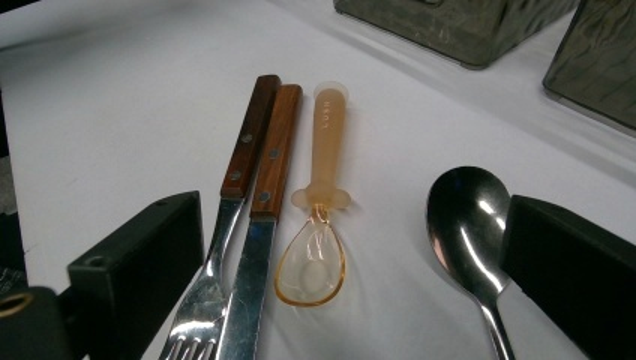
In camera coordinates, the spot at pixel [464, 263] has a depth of 12 centimeters.
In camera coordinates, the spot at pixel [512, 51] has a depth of 21 centimeters.
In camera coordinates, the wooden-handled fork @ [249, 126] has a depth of 18 centimeters.
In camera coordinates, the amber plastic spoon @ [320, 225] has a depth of 14 centimeters.
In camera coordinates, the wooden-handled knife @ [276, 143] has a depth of 17 centimeters.
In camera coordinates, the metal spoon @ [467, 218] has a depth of 12 centimeters.
